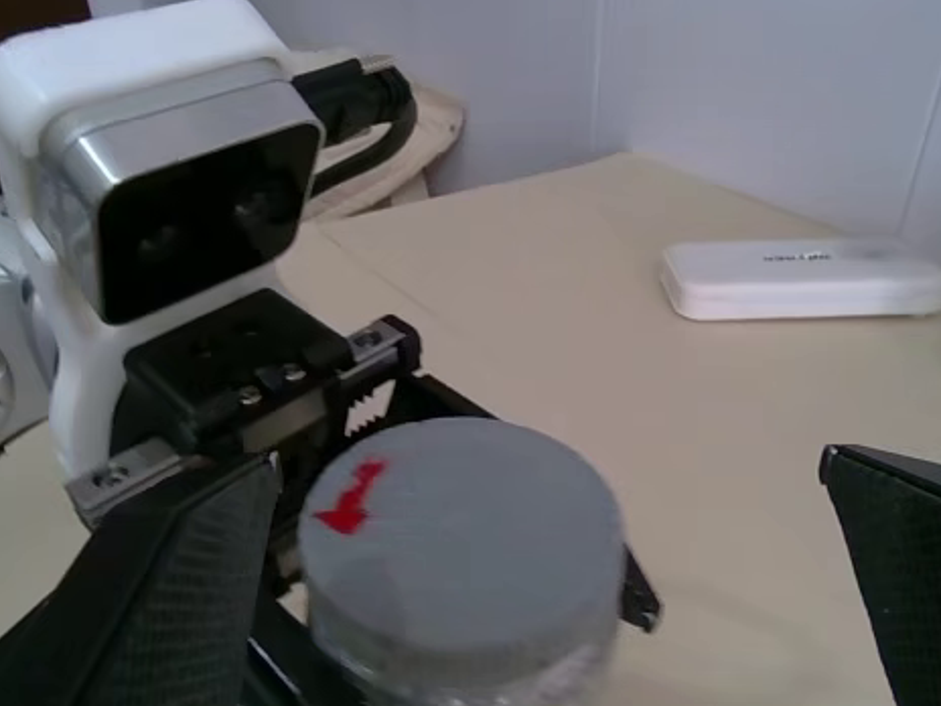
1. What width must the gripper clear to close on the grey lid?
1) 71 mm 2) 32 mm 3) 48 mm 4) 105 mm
3
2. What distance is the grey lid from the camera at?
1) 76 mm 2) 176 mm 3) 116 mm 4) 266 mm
3
